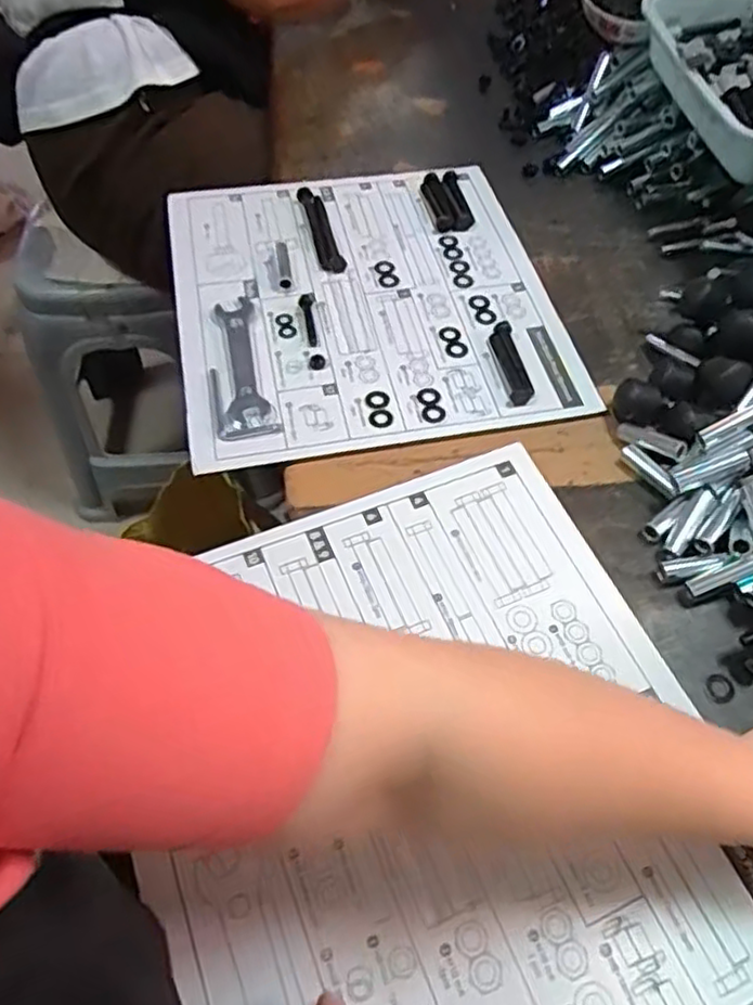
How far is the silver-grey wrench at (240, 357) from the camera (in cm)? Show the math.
Edge pixels: (221, 304), (248, 437)
Real size across the view ~ 11.3 cm
Apparent size = sqrt((248 - 221)**2 + (437 - 304)**2) = 136 px
Focal length ~ 720 px
Distance from the camera = focal length * real size / apparent size = 720 * 11.3 / 136 = 59.8 cm
